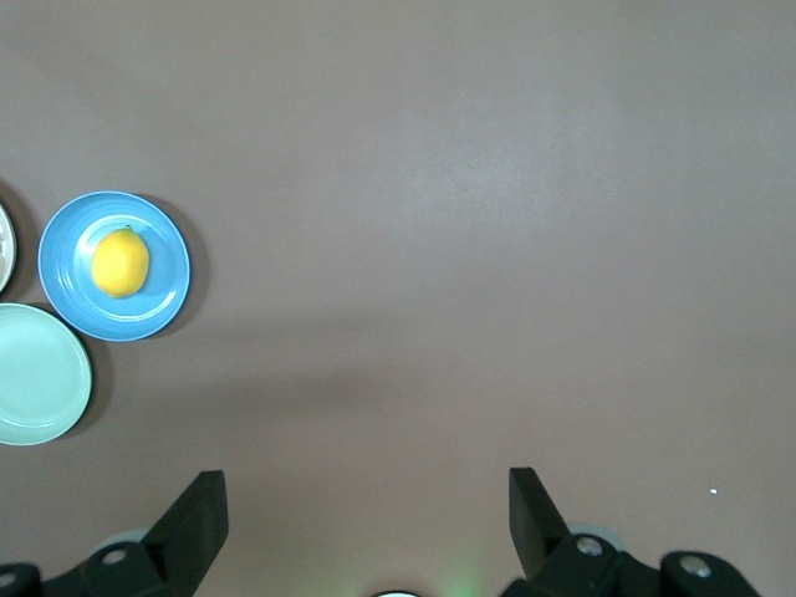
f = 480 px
**Splitting the image down the middle, would the right piece hold less or more of the lemon than the left piece?**
less

**Suppose the lemon gets the label 'larger item' and the blue plate at (90,217) gets 'smaller item'. Is that labeling mistaken?**
yes

**If you stood opposite the camera facing the lens, which side is the lemon on, left or right?**
right

**Lit by the same flash from equal distance, which of the blue plate at (90,217) or the lemon would block less of the light?**
the lemon

